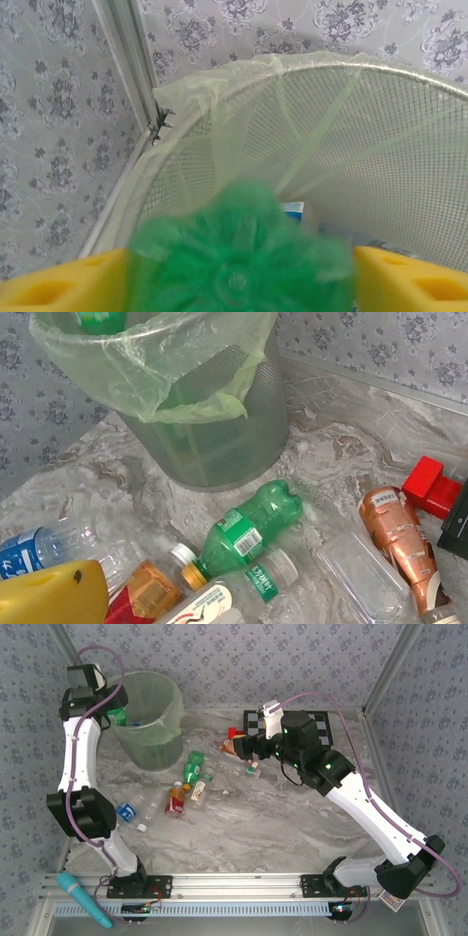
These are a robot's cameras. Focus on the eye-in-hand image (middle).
How long is the bottles seen at <245, 528>, measured along its longest visible side?
1. 140 mm
2. 277 mm
3. 197 mm
1
How about the bottles seen at <245, 528>, does it exceed 100 mm across?
1. No
2. Yes
1
How far away from the viewer does the bottles seen at <245, 528> sit?
1. 3593 mm
2. 1795 mm
3. 897 mm
4. 448 mm
4
